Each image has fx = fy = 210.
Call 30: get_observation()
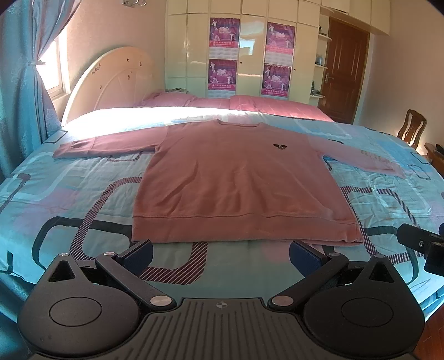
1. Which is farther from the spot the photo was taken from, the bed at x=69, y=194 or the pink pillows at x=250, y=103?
the pink pillows
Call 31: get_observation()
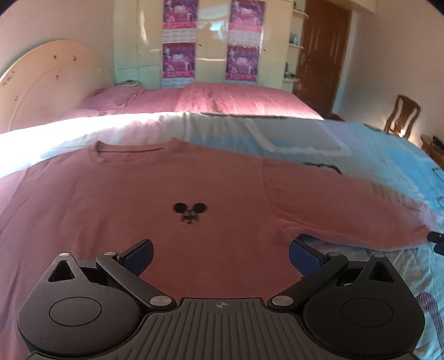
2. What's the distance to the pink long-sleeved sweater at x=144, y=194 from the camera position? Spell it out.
twelve inches
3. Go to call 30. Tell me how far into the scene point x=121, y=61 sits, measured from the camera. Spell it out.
fifty-one inches
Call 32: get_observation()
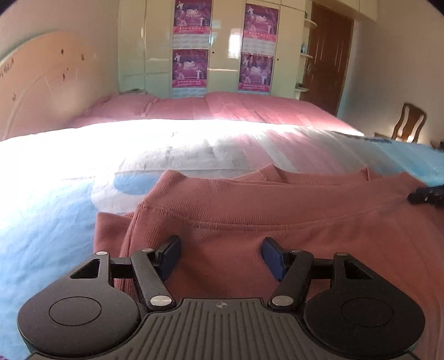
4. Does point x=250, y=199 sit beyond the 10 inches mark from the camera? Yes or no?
no
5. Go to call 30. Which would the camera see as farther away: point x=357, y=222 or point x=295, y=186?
point x=295, y=186
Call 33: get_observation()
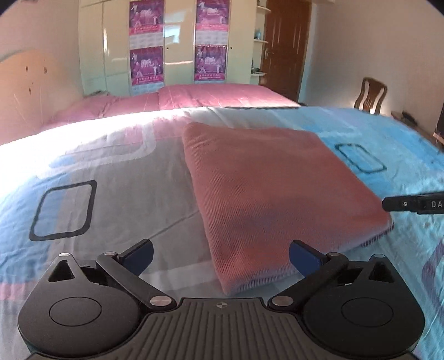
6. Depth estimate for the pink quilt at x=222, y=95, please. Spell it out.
fifty-six inches
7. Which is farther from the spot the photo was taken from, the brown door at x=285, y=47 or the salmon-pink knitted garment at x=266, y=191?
the brown door
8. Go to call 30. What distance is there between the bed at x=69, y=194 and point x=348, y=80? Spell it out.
one hundred sixty-two inches
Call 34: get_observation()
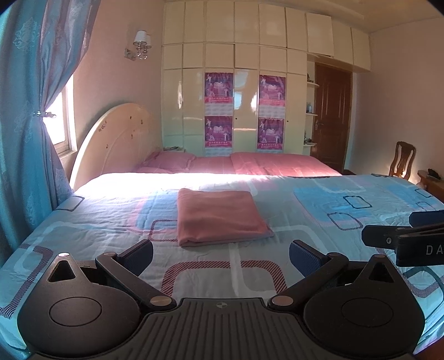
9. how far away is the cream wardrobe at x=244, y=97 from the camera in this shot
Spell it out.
one hundred seven inches
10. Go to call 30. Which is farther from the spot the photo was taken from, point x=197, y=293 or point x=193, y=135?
point x=193, y=135
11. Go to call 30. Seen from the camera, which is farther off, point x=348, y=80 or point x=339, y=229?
point x=348, y=80
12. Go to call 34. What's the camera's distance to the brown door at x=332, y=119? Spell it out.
one hundred thirty inches
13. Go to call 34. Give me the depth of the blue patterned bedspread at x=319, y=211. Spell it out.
twenty-eight inches
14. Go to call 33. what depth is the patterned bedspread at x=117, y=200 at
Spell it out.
ten inches
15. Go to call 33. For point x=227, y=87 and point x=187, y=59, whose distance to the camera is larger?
point x=187, y=59
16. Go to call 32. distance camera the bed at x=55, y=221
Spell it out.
seven inches
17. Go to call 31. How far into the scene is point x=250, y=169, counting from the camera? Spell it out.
fourteen inches
